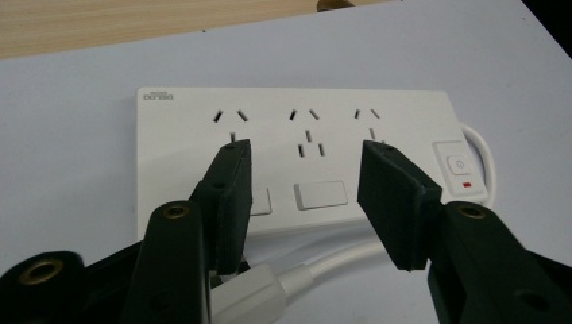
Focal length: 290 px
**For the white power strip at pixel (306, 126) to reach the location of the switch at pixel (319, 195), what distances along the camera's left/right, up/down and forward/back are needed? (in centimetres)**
right 0.5 centimeters, down 3.9 centimeters and back 1.6 centimeters

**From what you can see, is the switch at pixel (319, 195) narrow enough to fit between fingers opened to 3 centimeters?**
yes

